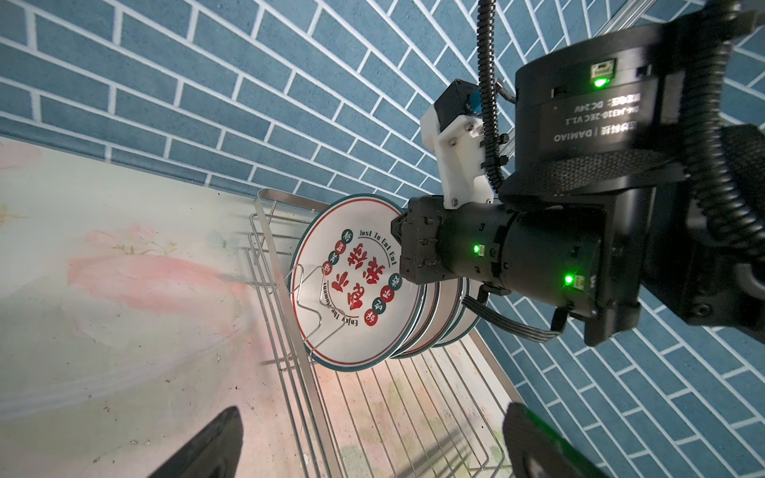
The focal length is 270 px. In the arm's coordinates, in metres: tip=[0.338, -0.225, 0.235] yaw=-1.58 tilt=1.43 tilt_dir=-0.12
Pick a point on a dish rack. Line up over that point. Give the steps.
Dish rack: pixel (407, 417)
Spot straight below the gripper: below the picture
Offset right in the picture: about 0.224 m
Offset up in the picture: about 0.140 m
Picture right, in the arm's axes = (cos(yaw), sin(yaw)) = (cos(-1.58), sin(-1.58)) = (-0.009, -1.000)
Picture up, in the arm's axes = (-sin(yaw), cos(yaw)) = (1.000, -0.009)
Move = offset right * picture right + offset up * picture up = 0.224 * (-0.009, -1.000) + 0.140 * (1.000, -0.009) = (0.138, -0.225) m
New position = tip + move = (0.338, -0.225) + (0.138, -0.225) = (0.476, -0.450) m
Distance to move = sqrt(0.138^2 + (-0.225)^2) = 0.264 m
Lined up to begin with (within 0.02 m)? 0.264 >= 0.02, so no
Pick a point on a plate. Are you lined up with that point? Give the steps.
Plate: pixel (359, 306)
Spot straight below the gripper: below the picture
Offset right in the picture: about 0.076 m
Offset up in the picture: about 0.194 m
Picture right, in the arm's axes = (cos(yaw), sin(yaw)) = (cos(-1.58), sin(-1.58)) = (-0.009, -1.000)
Picture up, in the arm's axes = (-sin(yaw), cos(yaw)) = (1.000, -0.009)
Move = offset right * picture right + offset up * picture up = 0.076 * (-0.009, -1.000) + 0.194 * (1.000, -0.009) = (0.193, -0.078) m
New position = tip + move = (0.338, -0.225) + (0.193, -0.078) = (0.531, -0.303) m
Distance to move = sqrt(0.193^2 + (-0.078)^2) = 0.208 m
Lined up (within 0.02 m)? 0.208 >= 0.02, so no
